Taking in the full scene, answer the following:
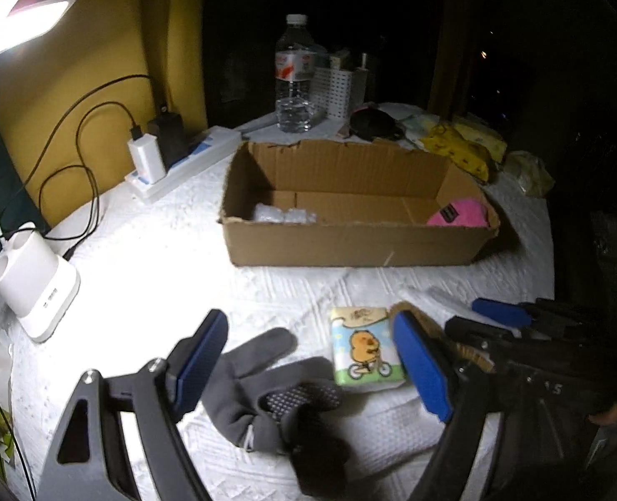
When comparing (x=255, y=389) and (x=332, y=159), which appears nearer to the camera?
(x=255, y=389)

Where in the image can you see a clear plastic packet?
(283,217)

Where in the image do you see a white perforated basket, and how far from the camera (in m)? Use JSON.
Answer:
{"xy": [337, 91], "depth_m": 0.436}

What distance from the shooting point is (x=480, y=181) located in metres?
0.371

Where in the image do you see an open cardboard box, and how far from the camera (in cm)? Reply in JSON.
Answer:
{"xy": [352, 241], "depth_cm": 20.3}

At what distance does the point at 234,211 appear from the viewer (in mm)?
229

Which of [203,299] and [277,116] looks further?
[277,116]

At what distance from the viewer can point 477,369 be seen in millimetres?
68

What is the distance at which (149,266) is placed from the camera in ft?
0.734

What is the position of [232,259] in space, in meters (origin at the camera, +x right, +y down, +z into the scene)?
(-0.068, 0.008, 0.223)

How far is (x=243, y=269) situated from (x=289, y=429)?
15.0 cm

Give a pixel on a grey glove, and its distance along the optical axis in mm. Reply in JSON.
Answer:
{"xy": [252, 378], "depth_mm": 158}

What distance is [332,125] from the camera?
46.5 cm

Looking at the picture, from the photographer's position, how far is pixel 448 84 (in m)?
0.654

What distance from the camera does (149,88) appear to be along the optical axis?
23.5cm

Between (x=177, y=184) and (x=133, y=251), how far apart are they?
120 millimetres

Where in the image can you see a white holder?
(36, 295)

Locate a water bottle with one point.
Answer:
(294, 75)

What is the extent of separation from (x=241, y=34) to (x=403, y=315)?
62.2cm

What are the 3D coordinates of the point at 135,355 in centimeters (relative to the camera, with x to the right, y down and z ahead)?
(-14.3, 8.7, 16.4)

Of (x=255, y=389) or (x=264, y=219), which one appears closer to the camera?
(x=255, y=389)

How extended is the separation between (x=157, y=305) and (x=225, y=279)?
0.070 m

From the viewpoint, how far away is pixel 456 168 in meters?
0.268
